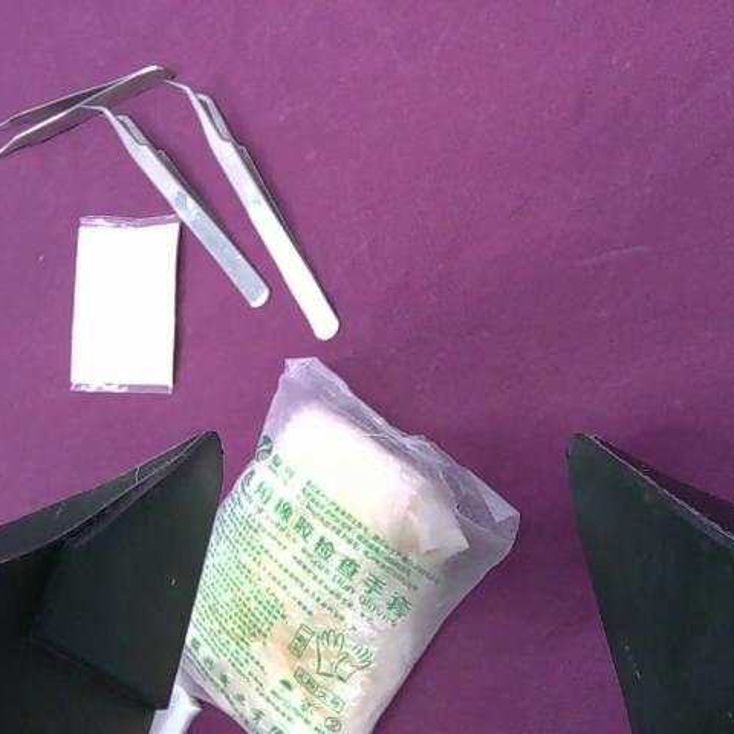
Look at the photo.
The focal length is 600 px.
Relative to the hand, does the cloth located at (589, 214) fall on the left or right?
right

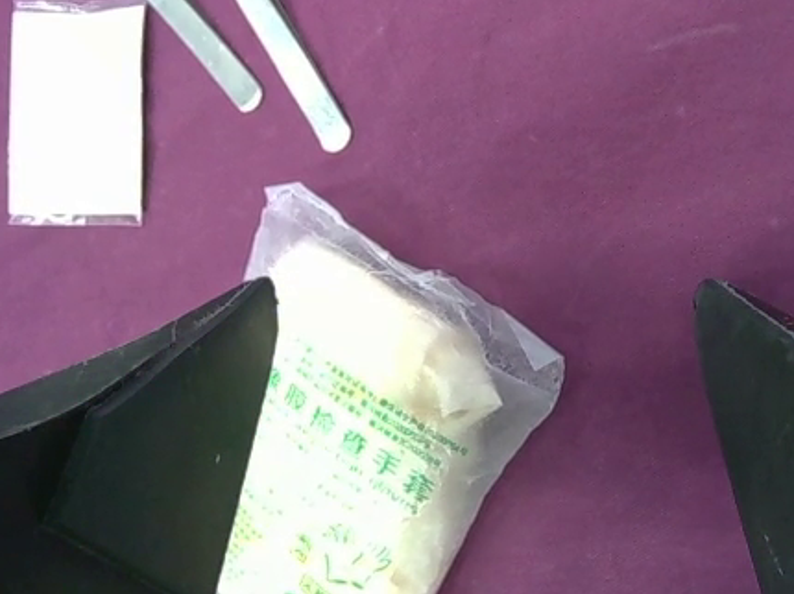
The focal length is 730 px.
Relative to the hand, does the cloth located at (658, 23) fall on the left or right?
right

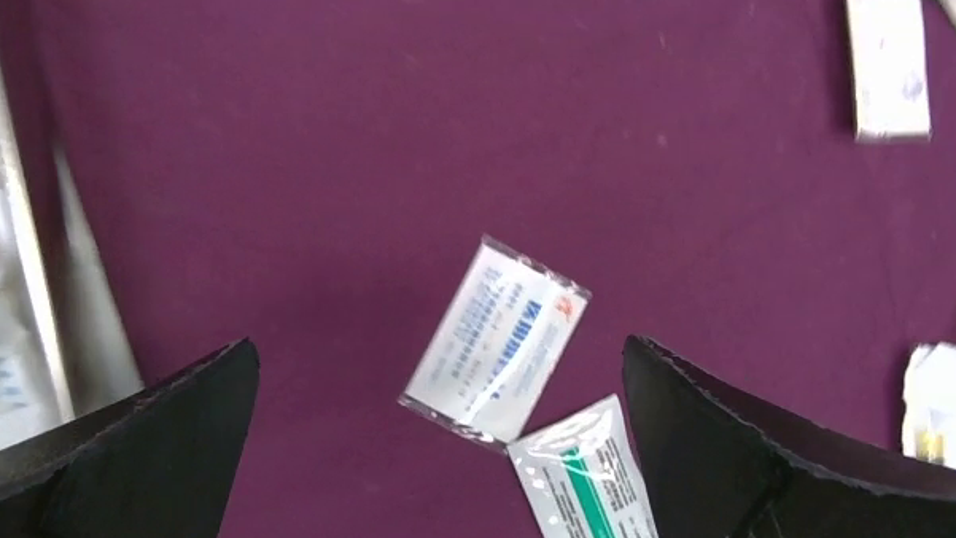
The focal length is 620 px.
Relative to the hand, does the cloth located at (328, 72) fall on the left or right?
left

